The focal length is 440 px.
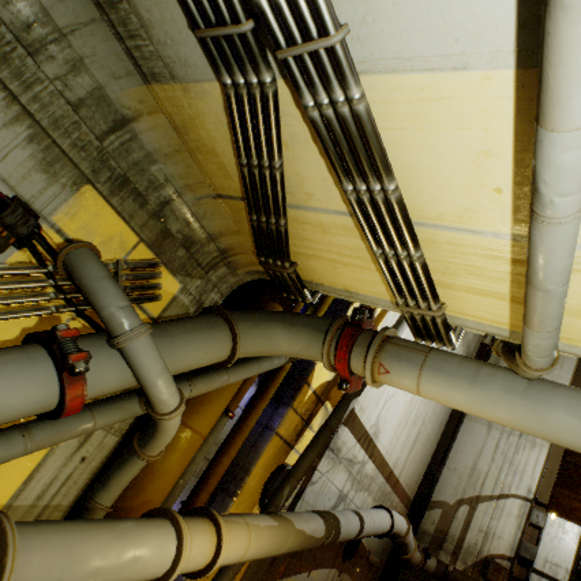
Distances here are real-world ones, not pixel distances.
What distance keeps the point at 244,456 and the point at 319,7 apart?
584 cm

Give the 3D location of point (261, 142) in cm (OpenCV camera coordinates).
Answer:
(-18, -100, 320)

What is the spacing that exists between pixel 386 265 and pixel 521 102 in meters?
1.58

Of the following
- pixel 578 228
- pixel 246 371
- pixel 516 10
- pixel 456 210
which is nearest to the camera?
pixel 516 10

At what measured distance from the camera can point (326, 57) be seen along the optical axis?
237cm

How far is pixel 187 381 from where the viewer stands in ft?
15.0

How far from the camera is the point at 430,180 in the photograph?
2743 mm

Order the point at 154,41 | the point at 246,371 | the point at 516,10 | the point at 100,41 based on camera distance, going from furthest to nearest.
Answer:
the point at 246,371 > the point at 100,41 > the point at 154,41 > the point at 516,10

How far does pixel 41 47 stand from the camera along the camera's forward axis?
3.44 m

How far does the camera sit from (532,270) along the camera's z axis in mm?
2453

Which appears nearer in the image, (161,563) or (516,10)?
(516,10)

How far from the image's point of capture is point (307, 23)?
7.47ft

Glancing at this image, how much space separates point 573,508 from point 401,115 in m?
10.0

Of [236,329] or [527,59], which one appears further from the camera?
[236,329]

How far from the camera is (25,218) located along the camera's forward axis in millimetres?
3433

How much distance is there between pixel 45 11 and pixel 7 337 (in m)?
2.29

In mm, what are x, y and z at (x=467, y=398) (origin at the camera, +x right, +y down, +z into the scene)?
(1559, 962, 3617)

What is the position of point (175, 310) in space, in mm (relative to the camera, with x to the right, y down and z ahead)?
(-1179, 236, 4729)

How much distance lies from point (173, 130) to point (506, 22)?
8.95 ft

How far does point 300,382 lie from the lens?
22.9 ft

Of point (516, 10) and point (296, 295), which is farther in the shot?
point (296, 295)

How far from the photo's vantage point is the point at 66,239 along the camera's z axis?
12.4ft

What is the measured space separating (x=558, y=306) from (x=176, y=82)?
304cm
